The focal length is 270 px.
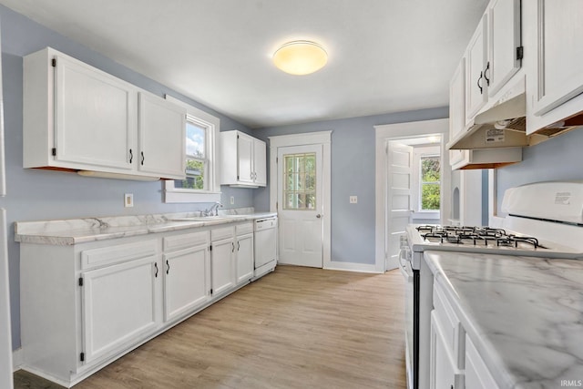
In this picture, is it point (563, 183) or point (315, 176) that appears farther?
point (315, 176)

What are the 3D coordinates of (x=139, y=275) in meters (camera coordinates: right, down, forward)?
(-1.11, 0.60, 1.99)

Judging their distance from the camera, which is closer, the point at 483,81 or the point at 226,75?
the point at 483,81

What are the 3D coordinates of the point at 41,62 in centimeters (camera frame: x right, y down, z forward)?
(-163, -86, 176)

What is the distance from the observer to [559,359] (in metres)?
0.42

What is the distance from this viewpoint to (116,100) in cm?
213

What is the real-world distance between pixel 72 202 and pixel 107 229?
312mm

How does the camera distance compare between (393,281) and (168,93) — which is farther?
(393,281)

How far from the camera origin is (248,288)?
3.34 meters

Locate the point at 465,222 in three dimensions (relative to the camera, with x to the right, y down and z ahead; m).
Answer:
(1.95, 0.32, 3.04)

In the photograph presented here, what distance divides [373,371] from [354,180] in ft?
9.21

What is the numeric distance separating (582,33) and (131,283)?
8.31ft

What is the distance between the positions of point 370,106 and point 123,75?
9.45ft

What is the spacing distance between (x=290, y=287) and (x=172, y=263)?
1592 mm

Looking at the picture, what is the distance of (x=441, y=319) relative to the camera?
3.12ft

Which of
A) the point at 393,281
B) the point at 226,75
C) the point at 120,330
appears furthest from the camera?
the point at 393,281

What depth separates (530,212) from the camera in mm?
1574

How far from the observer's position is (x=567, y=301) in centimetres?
66

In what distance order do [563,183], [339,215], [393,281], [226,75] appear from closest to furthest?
[563,183], [226,75], [393,281], [339,215]

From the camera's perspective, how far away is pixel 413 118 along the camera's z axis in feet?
12.6

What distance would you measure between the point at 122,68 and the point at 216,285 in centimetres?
227

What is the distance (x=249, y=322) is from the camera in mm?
2451

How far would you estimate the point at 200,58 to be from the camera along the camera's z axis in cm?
242
